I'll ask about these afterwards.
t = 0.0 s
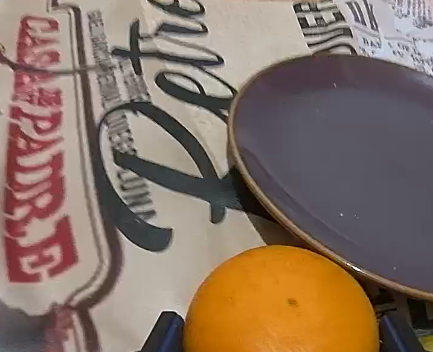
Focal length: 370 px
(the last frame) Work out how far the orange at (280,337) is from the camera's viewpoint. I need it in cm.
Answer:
Around 8.9 cm
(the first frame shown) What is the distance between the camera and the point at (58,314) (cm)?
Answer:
Around 13.5 cm
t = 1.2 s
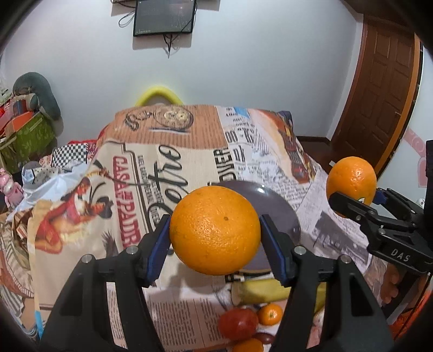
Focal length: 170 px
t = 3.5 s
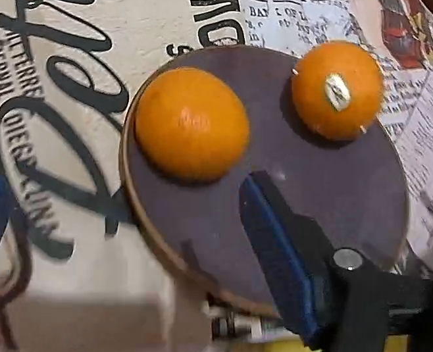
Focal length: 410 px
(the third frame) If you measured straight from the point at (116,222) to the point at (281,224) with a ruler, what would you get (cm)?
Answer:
Around 13.6 cm
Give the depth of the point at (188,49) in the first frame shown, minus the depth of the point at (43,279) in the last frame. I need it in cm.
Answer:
9.3 cm
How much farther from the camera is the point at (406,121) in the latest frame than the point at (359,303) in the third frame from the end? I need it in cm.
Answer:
22.0 cm
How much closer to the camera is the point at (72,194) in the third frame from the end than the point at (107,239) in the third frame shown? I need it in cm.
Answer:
3.5 cm
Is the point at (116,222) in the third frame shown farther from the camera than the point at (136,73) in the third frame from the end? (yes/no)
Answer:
No
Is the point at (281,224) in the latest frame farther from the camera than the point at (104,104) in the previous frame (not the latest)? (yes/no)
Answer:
No
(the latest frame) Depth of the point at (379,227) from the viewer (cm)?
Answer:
Around 25.3 cm
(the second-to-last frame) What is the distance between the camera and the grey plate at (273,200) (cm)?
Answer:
Around 31.8 cm
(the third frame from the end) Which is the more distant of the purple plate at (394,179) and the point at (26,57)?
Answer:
The point at (26,57)
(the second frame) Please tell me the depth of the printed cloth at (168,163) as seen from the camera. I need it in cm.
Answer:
Around 38.3 cm
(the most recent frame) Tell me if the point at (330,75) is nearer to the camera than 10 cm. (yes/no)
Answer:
No
